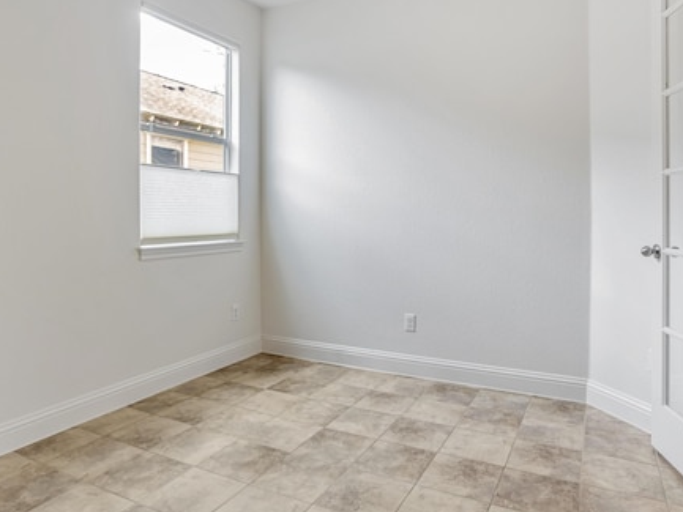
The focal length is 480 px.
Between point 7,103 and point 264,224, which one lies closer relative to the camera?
point 7,103

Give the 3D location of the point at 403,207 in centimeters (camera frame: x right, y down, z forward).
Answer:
(43, -34, 326)

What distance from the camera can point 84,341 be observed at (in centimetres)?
265

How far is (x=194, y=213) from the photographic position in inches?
130

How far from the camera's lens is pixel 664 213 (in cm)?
210

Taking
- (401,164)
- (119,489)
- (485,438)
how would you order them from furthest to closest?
(401,164), (485,438), (119,489)

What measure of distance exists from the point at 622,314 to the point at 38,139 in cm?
315

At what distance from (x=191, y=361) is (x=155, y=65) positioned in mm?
1944

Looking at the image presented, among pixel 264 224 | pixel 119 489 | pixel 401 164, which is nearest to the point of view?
pixel 119 489

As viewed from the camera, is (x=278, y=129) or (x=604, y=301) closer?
(x=604, y=301)

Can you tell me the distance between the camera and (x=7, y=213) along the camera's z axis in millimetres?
2273

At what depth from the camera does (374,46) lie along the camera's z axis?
3.27 m

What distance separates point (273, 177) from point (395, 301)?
4.51 ft

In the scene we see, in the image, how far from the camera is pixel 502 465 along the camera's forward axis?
2.13 metres

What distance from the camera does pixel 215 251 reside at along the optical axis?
3.44 m

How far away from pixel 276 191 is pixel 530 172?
190cm

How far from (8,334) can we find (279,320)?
6.10ft

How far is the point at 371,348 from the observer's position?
11.4 ft

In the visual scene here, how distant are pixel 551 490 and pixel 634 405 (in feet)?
3.02

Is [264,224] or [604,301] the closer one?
[604,301]

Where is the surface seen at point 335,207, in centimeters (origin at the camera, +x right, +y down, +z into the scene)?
(-4, -37, 351)

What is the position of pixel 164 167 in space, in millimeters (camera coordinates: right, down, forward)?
(-1130, -574, 3087)

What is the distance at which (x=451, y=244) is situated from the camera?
10.2 feet
